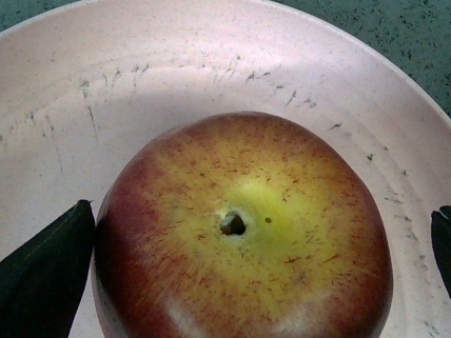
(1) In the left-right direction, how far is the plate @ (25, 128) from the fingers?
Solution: 8.5 cm to the left
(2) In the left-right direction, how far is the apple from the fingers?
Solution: 0.5 cm to the left
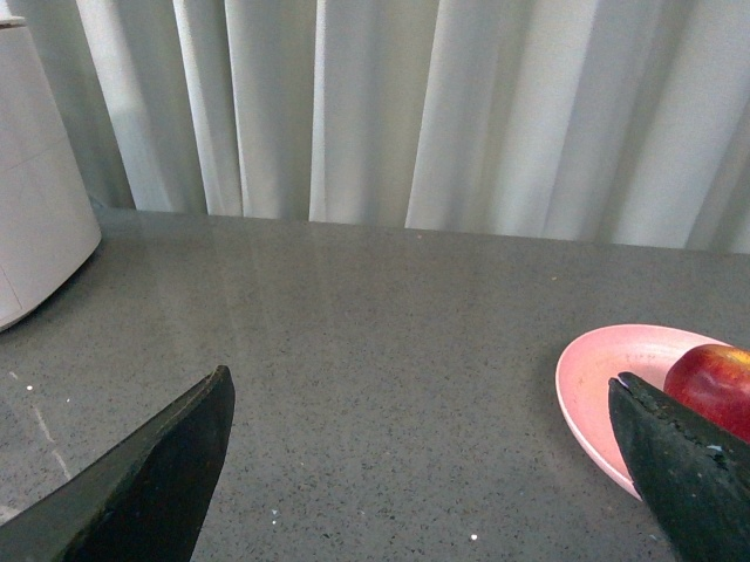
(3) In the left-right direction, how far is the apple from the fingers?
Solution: 24.9 cm to the right
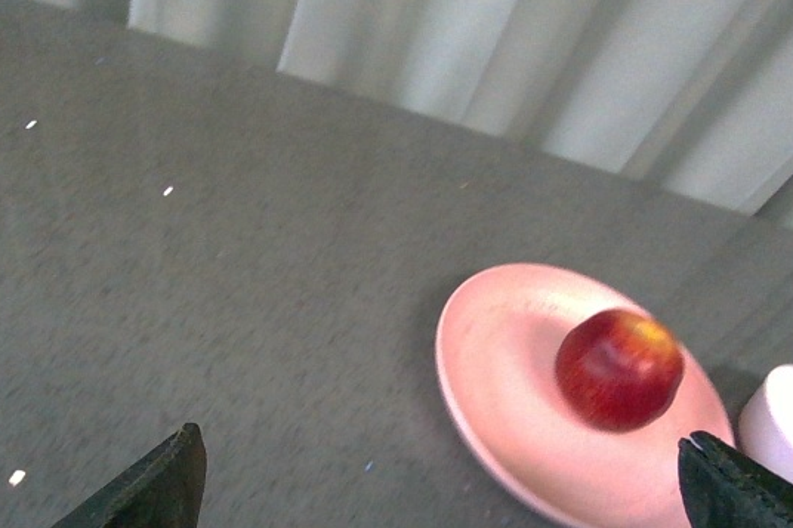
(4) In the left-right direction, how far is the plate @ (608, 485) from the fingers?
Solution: 13.7 cm to the right
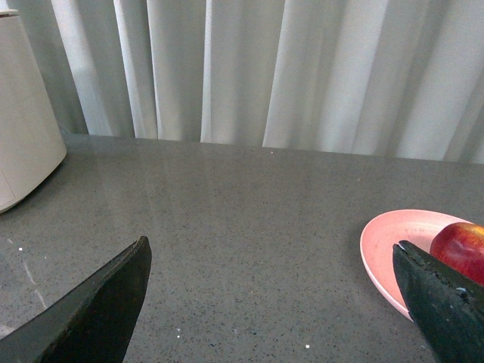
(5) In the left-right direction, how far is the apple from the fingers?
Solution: 25.0 cm to the right
